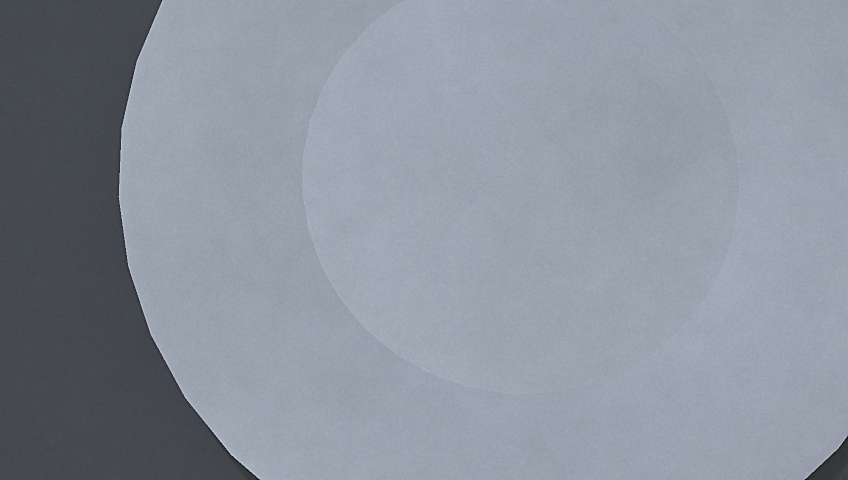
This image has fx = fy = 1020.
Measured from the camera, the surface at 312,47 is 27.0 cm away.
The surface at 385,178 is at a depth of 26.6 cm.
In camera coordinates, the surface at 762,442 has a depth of 24.1 cm.
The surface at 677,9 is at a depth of 27.2 cm.
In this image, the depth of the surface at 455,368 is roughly 25.7 cm.
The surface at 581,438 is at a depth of 24.9 cm.
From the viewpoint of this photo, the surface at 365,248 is 26.3 cm away.
